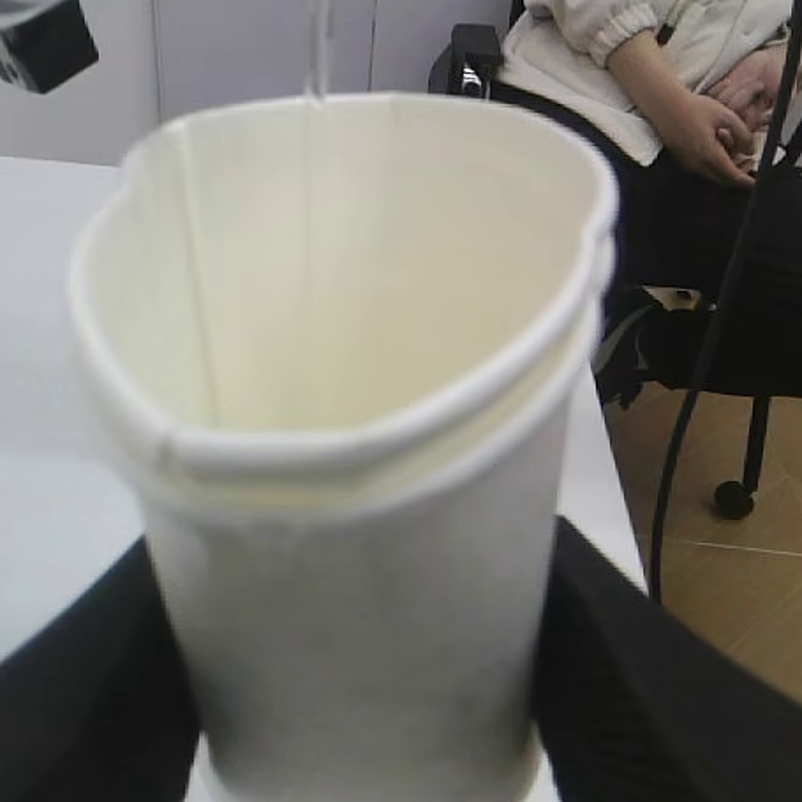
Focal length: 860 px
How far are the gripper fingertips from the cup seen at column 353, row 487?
0.053 m.
